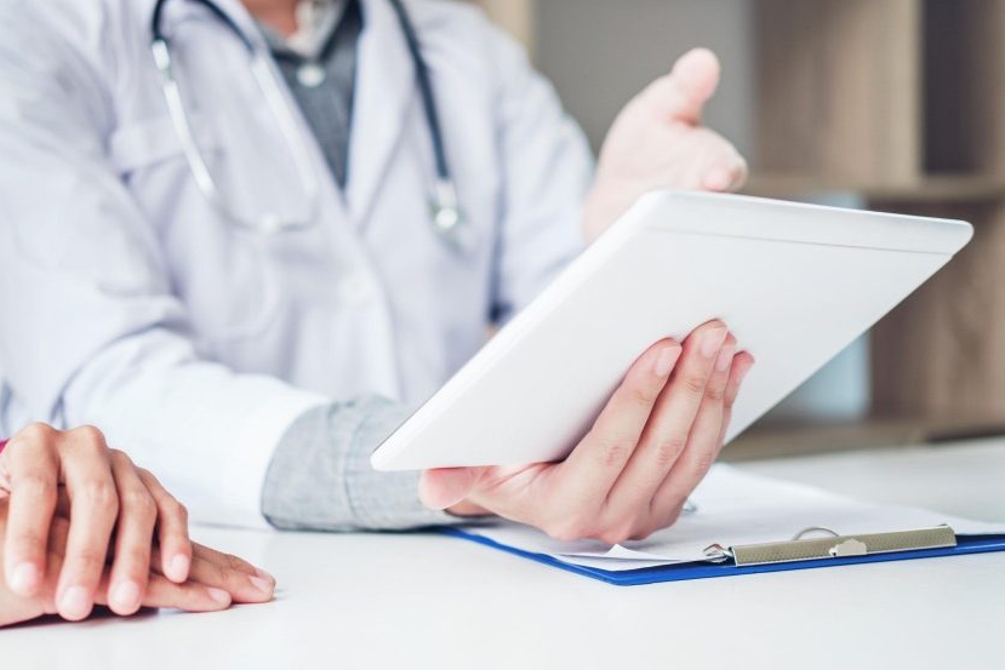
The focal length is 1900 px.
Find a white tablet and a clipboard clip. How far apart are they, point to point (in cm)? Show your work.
White tablet: pixel (673, 293), depth ≈ 71.8 cm
Clipboard clip: pixel (831, 547), depth ≈ 79.0 cm
Gap across the image ≈ 12.8 cm
Depth gap = 79.0 − 71.8 = 7.2 cm
Total distance = √(gap across the image² + depth gap²) = √(12.8² + 7.2²) = 14.7 cm
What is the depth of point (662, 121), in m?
1.108
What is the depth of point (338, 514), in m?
0.916
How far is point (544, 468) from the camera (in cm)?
82.8
